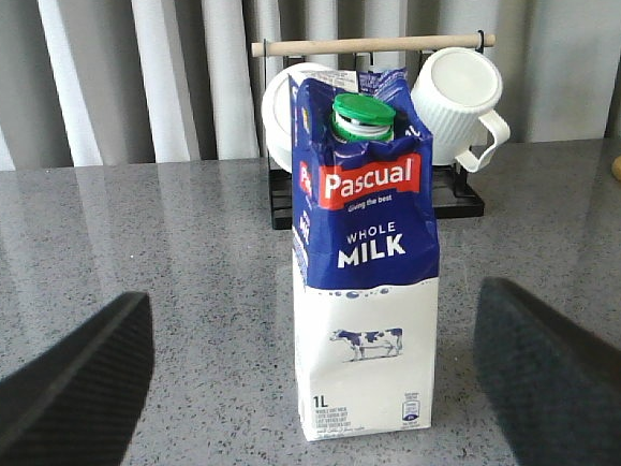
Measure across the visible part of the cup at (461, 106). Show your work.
Actual size ≈ 11.9 cm
Endpoints: (443, 50), (482, 167)
Size in pixels = √((482 − 443)² + (167 − 50)²) = 123 px
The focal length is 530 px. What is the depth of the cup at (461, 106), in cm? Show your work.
Distance = focal length × actual size / size in pixels = 530 × 11.9 / 123 = 51.3 cm
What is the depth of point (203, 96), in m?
0.710
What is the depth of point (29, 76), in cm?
68.6
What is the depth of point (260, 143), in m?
0.725
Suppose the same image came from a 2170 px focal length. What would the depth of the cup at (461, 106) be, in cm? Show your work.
Distance = focal length × actual size / size in pixels = 2170 × 11.9 / 123 = 209.9 cm
